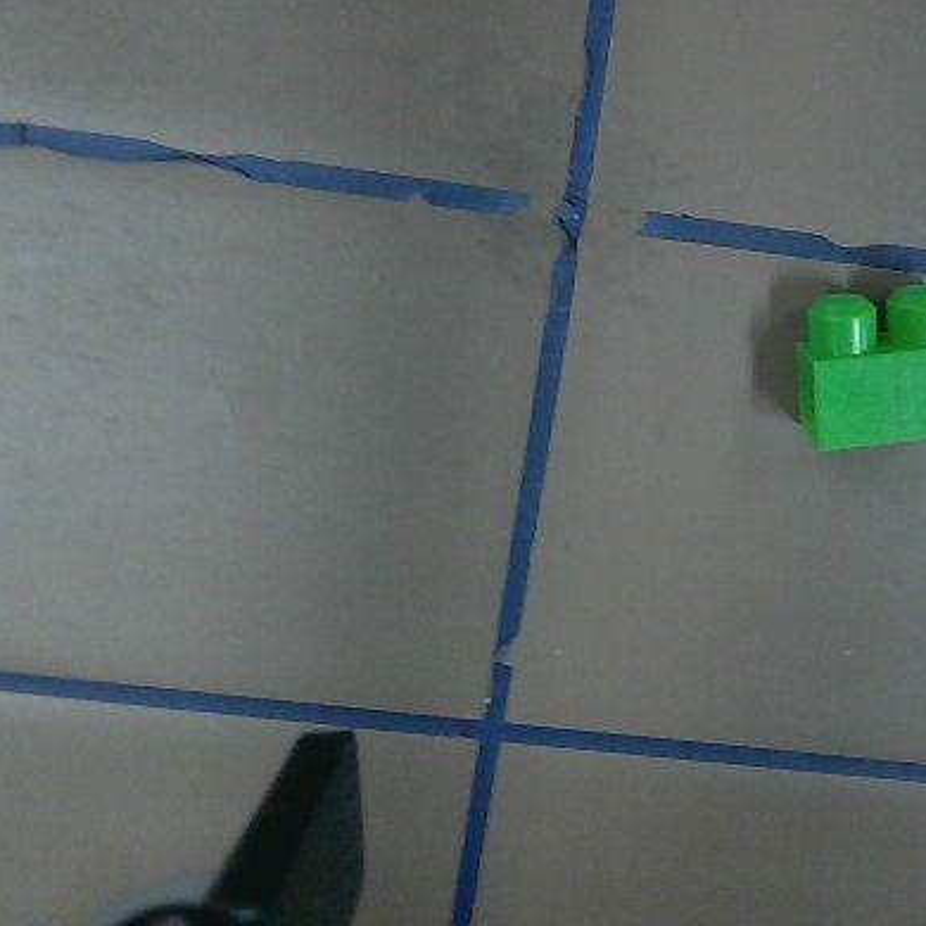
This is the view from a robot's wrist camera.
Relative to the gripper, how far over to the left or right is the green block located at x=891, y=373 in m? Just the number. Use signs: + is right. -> 0.097
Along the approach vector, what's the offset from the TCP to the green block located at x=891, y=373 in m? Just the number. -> 0.272
